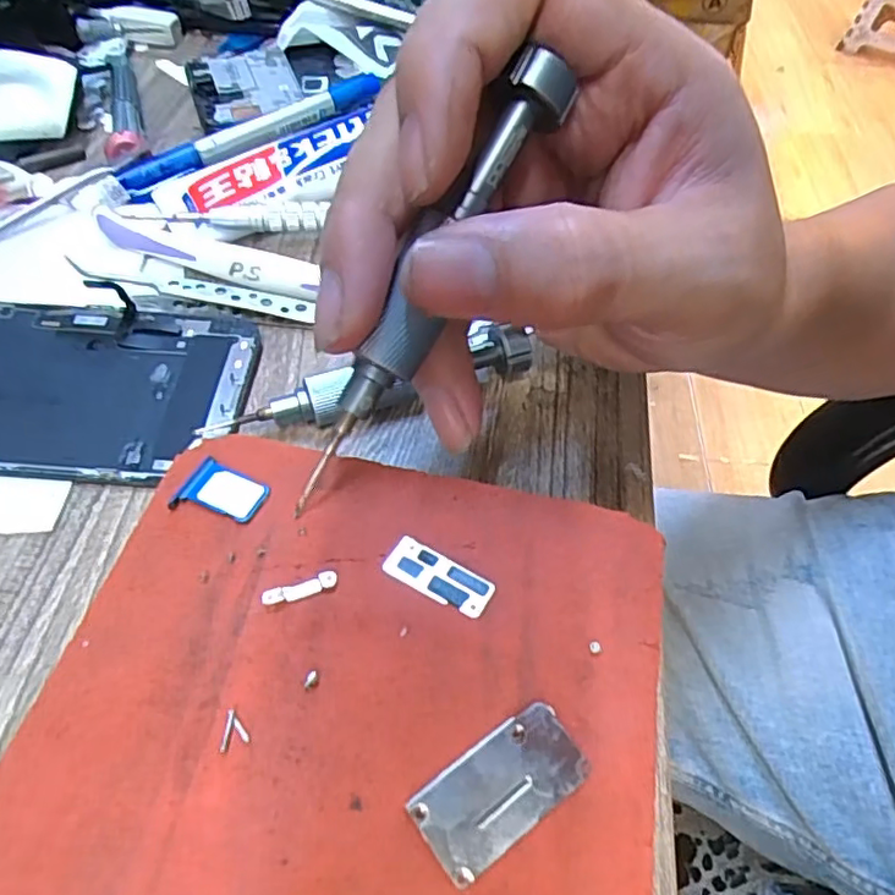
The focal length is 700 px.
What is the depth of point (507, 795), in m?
0.120
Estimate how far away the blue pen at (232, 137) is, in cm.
30.8
